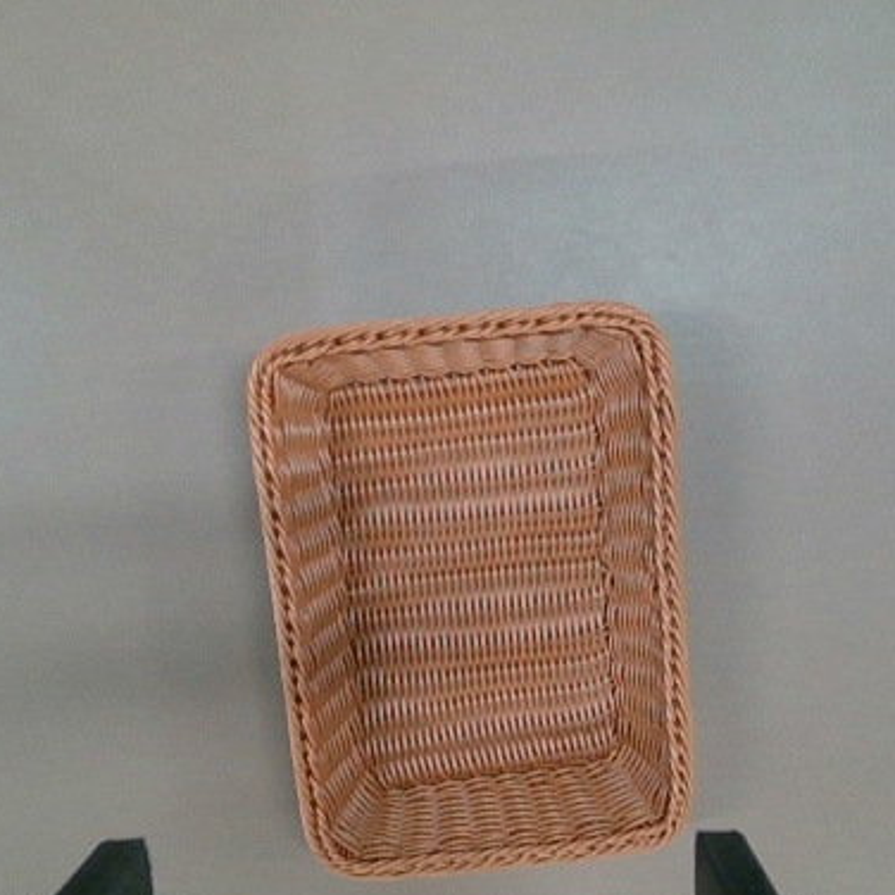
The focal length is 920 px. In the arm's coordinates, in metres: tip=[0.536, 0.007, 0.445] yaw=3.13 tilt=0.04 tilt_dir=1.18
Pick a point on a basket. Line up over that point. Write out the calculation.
Basket: pixel (467, 474)
Where the gripper would land: (473, 502)
Offset right in the picture: about -0.003 m
Offset up in the picture: about 0.019 m
Picture right, in the arm's axes = (cos(yaw), sin(yaw)) = (cos(3.13), sin(3.13)) = (-1.000, 0.012)
Picture up, in the arm's axes = (-sin(yaw), cos(yaw)) = (-0.012, -1.000)
Move = offset right * picture right + offset up * picture up = -0.003 * (-1.000, 0.012) + 0.019 * (-0.012, -1.000) = (0.003, -0.019) m
New position = tip + move = (0.536, 0.007) + (0.003, -0.019) = (0.539, -0.012) m
Distance to move = sqrt(0.003^2 + (-0.019)^2) = 0.019 m
Lined up before the move (within 0.02 m)? 0.019 < 0.02, so yes
